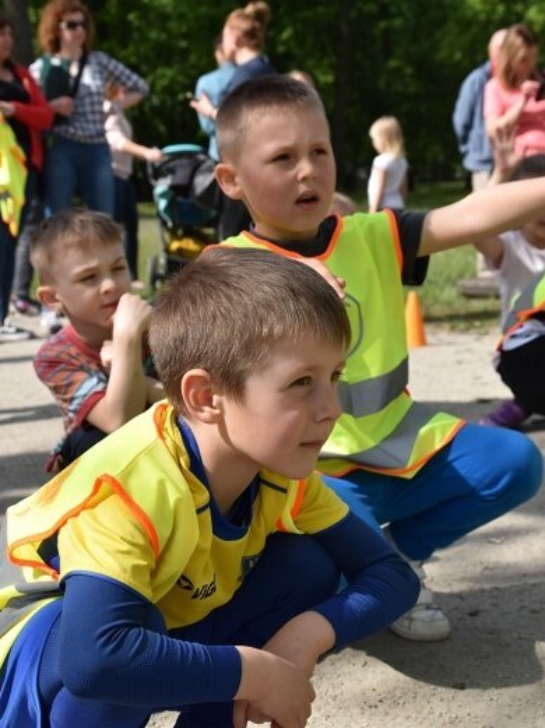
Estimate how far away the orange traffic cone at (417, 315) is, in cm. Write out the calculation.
Endpoints: (409, 290), (418, 348)
True size: about 30.6 cm
Size in the image = sqrt((418 - 409)^2 + (348 - 290)^2) = 59 px
Focal length: about 1340 px
Distance = focal length * true size / size in the image = 1340 * 30.6 / 59 = 695.0 cm
